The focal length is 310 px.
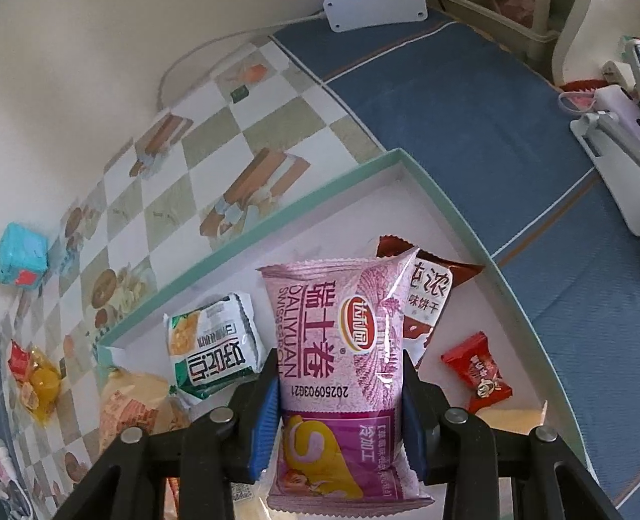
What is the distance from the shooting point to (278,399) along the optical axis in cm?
9.8

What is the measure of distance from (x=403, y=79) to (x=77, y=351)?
452 millimetres

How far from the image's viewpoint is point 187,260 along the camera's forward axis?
0.245m

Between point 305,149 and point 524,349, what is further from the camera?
point 305,149

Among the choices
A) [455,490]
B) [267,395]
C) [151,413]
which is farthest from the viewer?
[151,413]

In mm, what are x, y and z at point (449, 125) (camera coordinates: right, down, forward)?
(101, -108, 213)

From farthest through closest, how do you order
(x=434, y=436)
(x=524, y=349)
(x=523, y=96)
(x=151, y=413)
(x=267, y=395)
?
(x=523, y=96)
(x=524, y=349)
(x=151, y=413)
(x=267, y=395)
(x=434, y=436)

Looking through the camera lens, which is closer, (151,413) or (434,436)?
(434,436)

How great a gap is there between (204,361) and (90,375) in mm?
203

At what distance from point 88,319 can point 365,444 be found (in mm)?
338

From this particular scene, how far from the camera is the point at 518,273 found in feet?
0.541

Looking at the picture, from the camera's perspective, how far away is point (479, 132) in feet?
0.668

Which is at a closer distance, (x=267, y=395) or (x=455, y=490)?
(x=455, y=490)

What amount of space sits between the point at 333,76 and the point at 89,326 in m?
0.371

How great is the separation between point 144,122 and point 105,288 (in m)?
0.240

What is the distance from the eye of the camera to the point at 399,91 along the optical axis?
239mm

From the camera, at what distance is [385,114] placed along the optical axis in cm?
23.3

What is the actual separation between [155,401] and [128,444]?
6.5cm

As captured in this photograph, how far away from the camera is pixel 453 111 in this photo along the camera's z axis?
21.7 cm

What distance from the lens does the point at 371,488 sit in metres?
0.077

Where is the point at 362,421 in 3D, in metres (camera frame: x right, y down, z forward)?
(0.013, 0.051, 0.088)

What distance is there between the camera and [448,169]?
20.2 centimetres

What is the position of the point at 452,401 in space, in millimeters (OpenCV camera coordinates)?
(75, 80, 151)
